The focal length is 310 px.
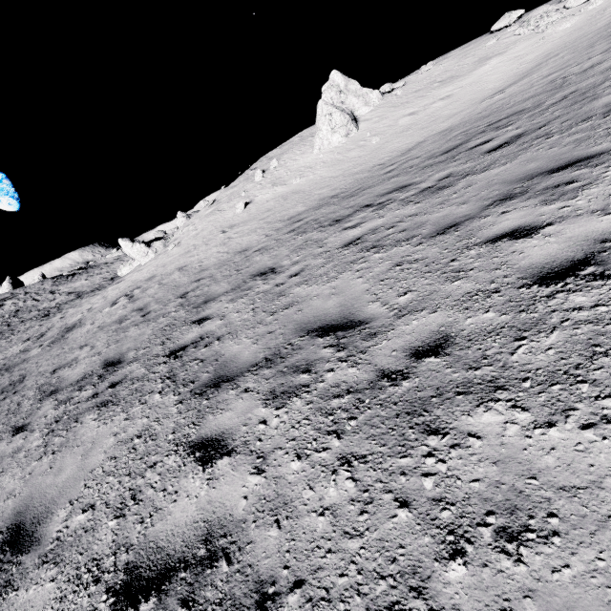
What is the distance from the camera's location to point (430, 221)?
5230 mm

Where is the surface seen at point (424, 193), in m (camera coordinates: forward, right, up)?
(6.82, 2.66, 2.51)

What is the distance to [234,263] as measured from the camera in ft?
33.6

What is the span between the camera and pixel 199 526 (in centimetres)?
233

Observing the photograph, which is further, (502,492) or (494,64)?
(494,64)

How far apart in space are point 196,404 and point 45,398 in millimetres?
5803

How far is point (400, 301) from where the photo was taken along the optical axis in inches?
142

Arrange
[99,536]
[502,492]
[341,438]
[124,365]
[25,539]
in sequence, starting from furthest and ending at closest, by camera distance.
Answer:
[124,365]
[25,539]
[99,536]
[341,438]
[502,492]

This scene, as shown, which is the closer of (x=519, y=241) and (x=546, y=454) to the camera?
(x=546, y=454)

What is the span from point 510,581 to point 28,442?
718cm

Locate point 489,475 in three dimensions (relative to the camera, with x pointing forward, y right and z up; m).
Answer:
(1.69, 1.02, -0.94)

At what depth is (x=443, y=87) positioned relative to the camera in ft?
54.3

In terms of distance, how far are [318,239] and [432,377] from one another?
590 cm

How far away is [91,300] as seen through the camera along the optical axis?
894 inches

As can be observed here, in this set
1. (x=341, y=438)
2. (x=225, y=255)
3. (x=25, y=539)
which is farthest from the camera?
(x=225, y=255)

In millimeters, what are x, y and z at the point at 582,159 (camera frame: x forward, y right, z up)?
(4305, 3908, 2051)

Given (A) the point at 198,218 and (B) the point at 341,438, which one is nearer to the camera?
(B) the point at 341,438

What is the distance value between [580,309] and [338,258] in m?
4.14

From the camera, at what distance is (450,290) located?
10.8ft

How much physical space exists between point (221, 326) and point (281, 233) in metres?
5.58

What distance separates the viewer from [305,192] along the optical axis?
14516mm

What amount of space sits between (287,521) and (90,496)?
8.51 ft

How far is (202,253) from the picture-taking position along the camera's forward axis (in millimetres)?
13555
